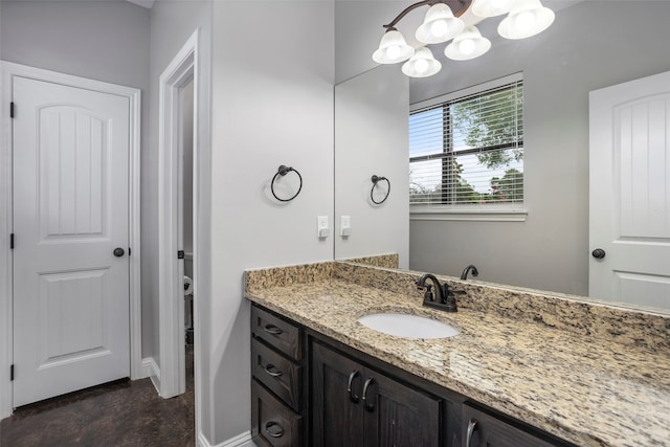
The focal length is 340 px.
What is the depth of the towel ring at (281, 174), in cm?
175.5
